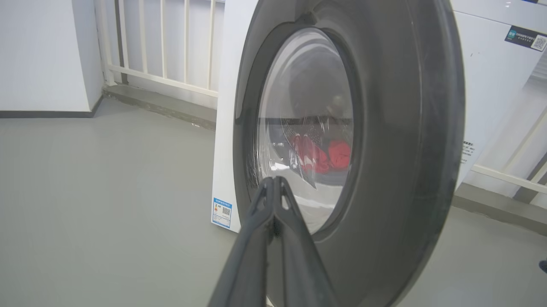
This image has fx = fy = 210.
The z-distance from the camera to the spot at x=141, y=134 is 1.195 metres.
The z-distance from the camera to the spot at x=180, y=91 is 1.356 metres.
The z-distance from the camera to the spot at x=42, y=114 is 1.167 metres.
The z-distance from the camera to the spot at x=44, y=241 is 0.558 metres.
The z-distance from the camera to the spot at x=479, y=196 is 1.127 metres.
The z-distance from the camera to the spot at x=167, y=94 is 1.392 metres.
